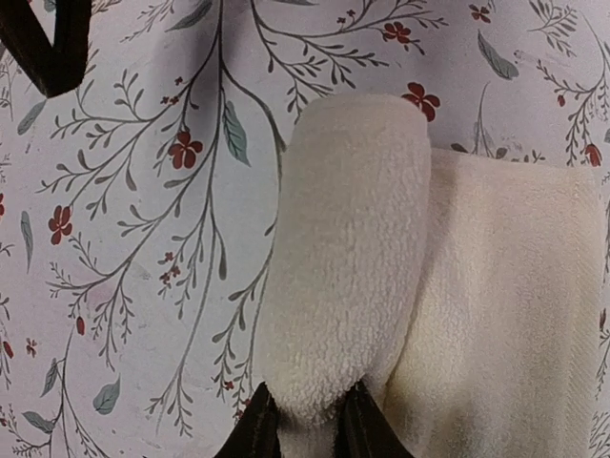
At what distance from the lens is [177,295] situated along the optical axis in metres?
0.12

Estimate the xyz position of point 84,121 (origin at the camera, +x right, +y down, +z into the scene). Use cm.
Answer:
(-10.8, -5.1, 12.7)

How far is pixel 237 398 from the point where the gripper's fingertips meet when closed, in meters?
0.04

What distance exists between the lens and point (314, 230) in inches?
3.17

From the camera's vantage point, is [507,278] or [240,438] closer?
[240,438]

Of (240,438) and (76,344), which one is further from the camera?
(76,344)

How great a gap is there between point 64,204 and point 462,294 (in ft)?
0.56

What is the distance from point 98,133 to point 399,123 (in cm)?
13.1

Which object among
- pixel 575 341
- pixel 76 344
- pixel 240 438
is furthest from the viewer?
pixel 76 344

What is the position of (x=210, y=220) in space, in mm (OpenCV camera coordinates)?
(-36, -2, 118)

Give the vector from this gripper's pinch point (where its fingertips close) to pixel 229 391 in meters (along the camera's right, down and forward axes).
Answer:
(-0.031, 0.011, 0.019)

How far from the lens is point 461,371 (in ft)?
0.32

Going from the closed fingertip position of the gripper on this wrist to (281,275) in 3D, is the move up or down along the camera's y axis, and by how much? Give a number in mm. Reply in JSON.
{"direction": "up", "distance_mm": 40}

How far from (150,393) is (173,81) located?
135mm

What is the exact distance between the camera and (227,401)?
0.11 metres

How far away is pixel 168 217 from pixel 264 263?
0.04 metres

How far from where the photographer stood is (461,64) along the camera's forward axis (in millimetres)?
118

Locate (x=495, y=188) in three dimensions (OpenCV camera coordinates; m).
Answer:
(0.068, -0.014, 0.104)

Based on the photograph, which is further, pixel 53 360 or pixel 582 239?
pixel 53 360

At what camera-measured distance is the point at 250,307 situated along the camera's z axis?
0.376ft

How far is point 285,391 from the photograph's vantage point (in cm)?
7.6

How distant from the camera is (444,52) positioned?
119 mm

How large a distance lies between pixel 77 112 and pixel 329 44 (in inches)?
4.96

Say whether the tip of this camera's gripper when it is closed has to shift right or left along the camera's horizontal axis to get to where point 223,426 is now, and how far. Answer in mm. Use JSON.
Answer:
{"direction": "left", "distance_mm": 35}

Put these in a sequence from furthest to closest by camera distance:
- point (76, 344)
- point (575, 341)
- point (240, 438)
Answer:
point (76, 344) → point (575, 341) → point (240, 438)

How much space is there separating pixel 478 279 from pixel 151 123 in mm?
143

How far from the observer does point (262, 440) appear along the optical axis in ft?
0.21
